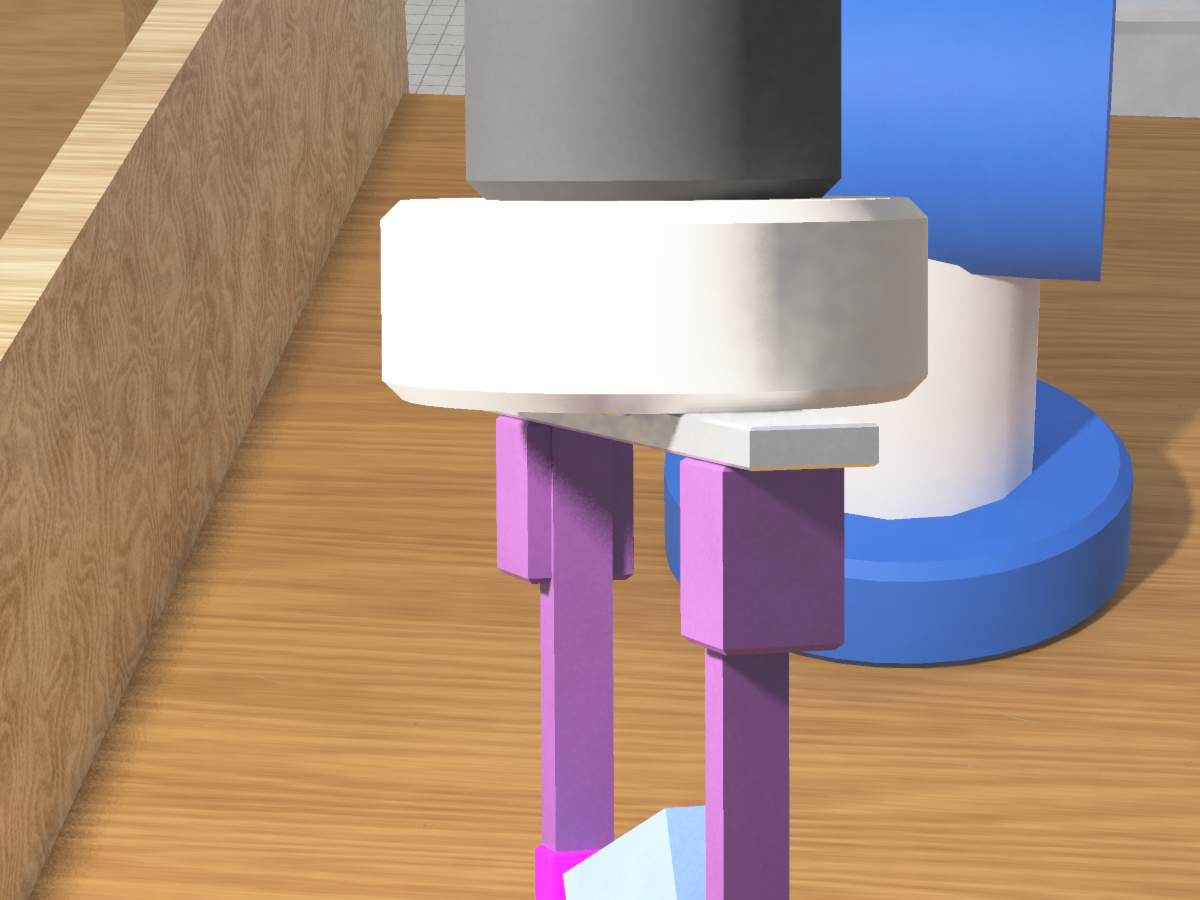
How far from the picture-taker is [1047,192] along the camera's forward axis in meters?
0.979

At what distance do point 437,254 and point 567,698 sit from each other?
0.318 ft

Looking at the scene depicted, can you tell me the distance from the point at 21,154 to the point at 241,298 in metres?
1.069

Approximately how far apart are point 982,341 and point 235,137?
263mm

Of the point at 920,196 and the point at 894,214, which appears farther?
the point at 920,196

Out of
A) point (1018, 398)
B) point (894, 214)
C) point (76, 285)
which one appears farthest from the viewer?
point (1018, 398)

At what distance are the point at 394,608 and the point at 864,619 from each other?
0.473 feet

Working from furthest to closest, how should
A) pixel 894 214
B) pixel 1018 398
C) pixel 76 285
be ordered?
pixel 1018 398 > pixel 76 285 > pixel 894 214

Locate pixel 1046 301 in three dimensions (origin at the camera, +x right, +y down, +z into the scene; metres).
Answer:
(0.155, -0.051, 1.252)

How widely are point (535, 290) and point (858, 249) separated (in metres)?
0.047

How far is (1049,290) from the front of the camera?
1259 mm

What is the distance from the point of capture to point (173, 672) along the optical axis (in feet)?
3.434

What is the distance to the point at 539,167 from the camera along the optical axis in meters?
0.528

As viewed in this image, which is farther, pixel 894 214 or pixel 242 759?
pixel 242 759

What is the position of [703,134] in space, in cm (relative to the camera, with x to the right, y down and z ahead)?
(1.5, -4.6, 52.2)

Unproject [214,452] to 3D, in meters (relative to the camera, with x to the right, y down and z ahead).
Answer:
(-0.121, 0.001, 1.136)

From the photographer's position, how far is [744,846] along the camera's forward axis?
51.7 cm

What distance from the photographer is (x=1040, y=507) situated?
1050 millimetres

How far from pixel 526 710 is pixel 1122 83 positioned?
2164 mm

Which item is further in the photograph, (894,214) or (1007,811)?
(1007,811)

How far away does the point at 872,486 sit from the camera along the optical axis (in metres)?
1.043

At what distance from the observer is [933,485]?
1042mm

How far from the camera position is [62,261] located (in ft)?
3.132
